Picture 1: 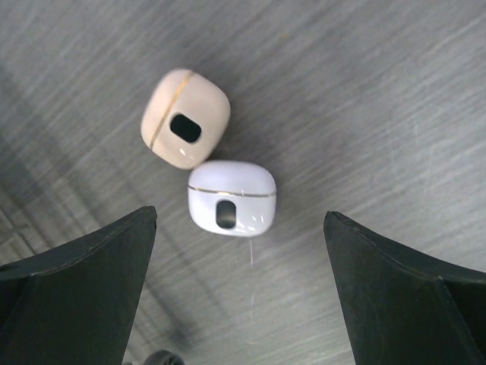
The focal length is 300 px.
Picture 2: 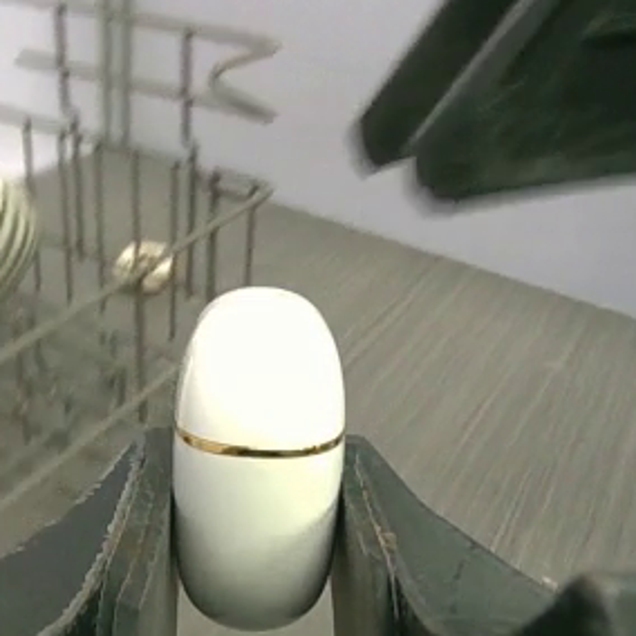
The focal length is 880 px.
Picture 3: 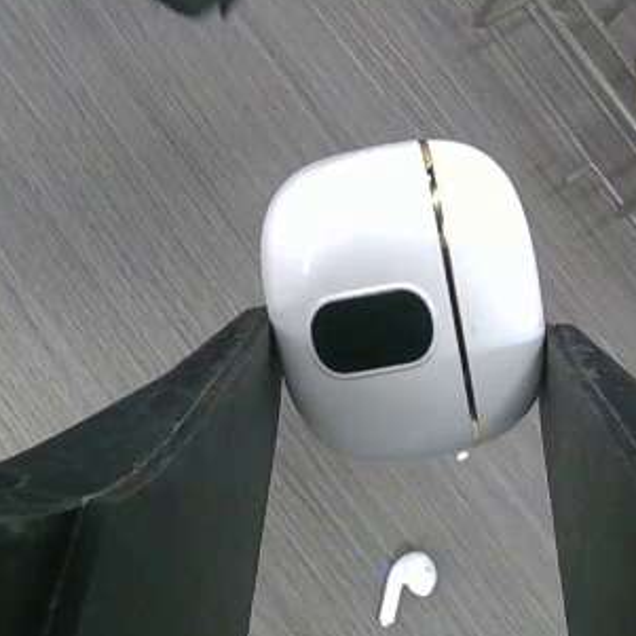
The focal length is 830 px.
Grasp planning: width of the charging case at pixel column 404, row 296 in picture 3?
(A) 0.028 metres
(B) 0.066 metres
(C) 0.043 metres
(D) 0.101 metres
C
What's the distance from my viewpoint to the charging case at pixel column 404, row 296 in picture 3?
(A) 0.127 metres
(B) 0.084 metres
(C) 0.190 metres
A
